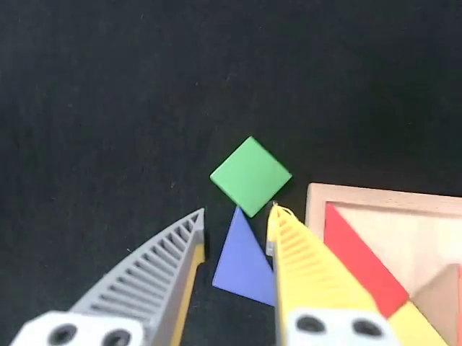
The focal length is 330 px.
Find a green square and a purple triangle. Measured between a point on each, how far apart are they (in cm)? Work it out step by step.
Green square: at (250, 176), depth ≈ 18.9 cm
Purple triangle: at (244, 273), depth ≈ 18.2 cm
Difference in the image plane ≈ 5.4 cm
Depth difference = 18.9 - 18.2 = 0.7 cm
Distance = √(difference in the image plane² + depth difference²) = √(5.4² + 0.7²) = 5.4 cm
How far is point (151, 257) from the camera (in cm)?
9.9
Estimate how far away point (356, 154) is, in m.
0.197
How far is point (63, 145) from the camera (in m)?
0.202
